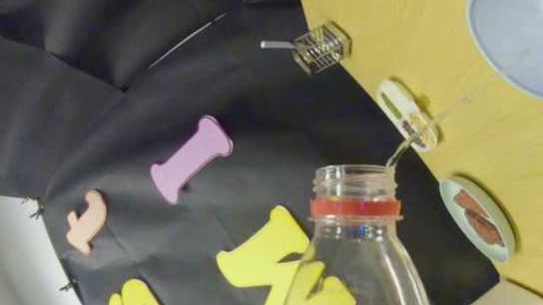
Determine whether the point at (287, 153) is positioned at a distance of less than 500 mm from the camera. Answer yes or no.
=> no
From the camera, how far is the point at (413, 44)?
=> 412 mm
quick q: the point at (449, 69) farther from cam than the point at (431, 75)? Answer yes or no.
=> no
distance camera the point at (101, 249)
=> 1068 mm
What is the depth value of the point at (220, 27)?
=> 1030 mm
Has the point at (412, 73) got more than 690 mm of space between it and the camera? Answer yes or no.
=> no
Estimate the true distance between the point at (449, 69) and the point at (431, 75).
=> 56 mm
